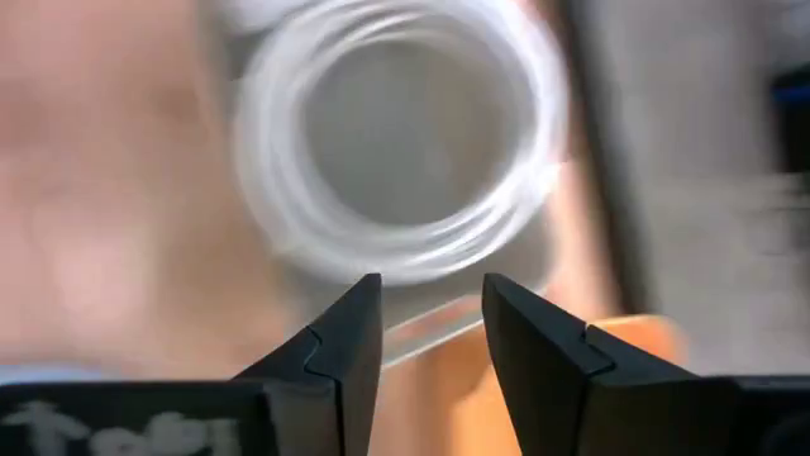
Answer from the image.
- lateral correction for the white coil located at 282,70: Left
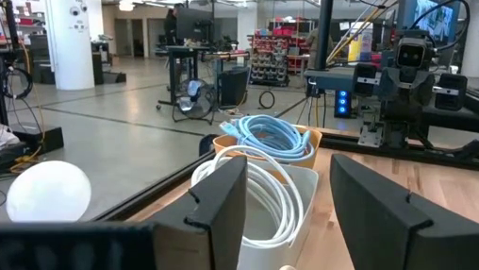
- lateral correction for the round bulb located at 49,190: Left
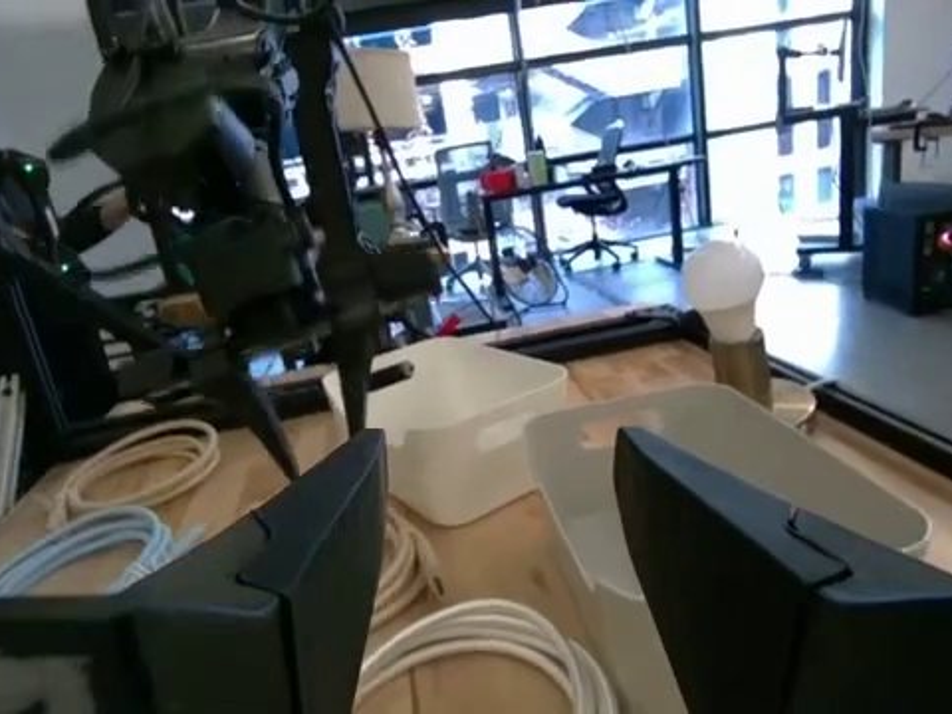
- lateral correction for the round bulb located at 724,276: Right
